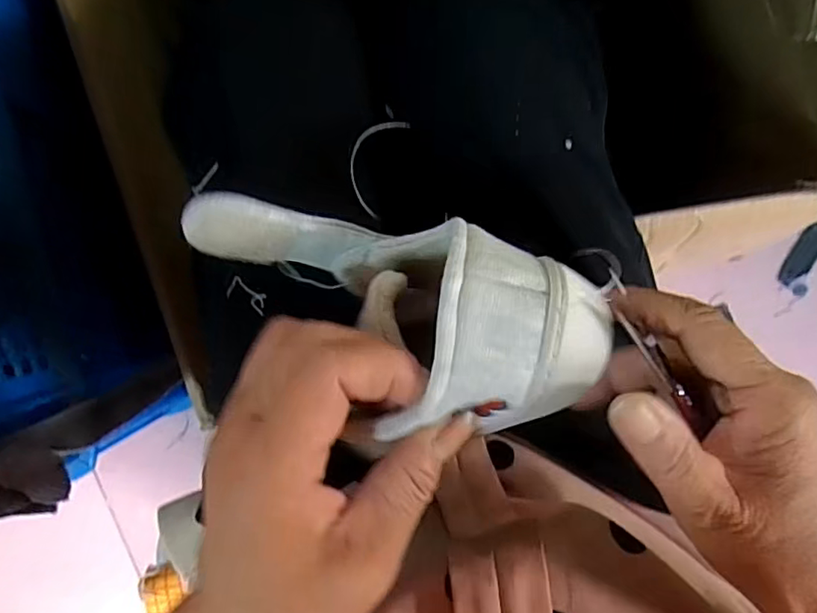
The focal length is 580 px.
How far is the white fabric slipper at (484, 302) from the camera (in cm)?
21.1
